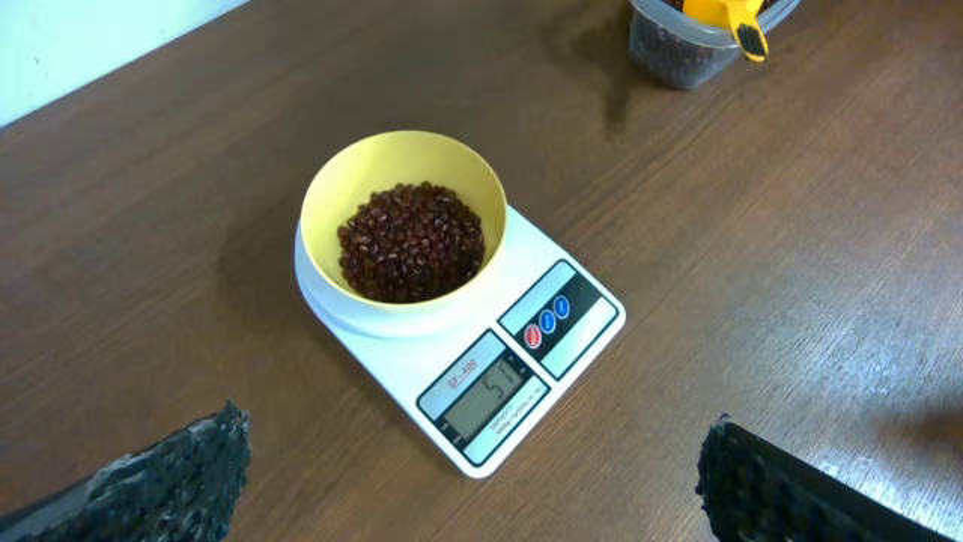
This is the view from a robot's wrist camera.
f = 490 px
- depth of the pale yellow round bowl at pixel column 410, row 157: 0.322 metres
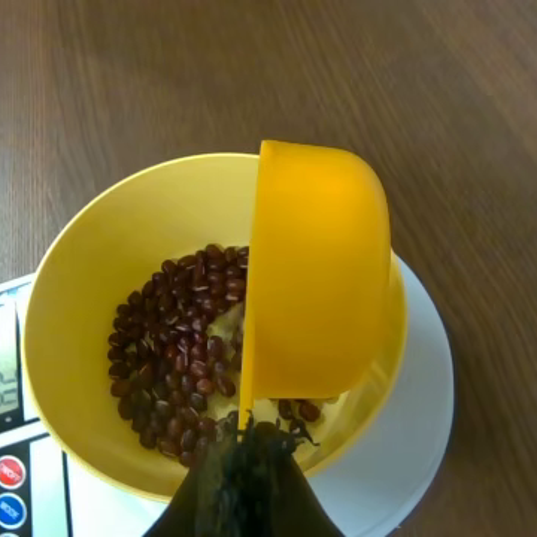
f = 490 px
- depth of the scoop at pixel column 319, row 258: 0.096 metres
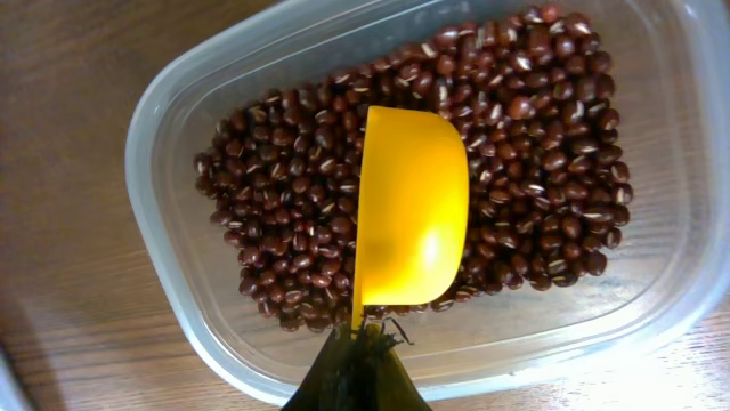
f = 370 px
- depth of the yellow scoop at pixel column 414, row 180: 0.096 metres
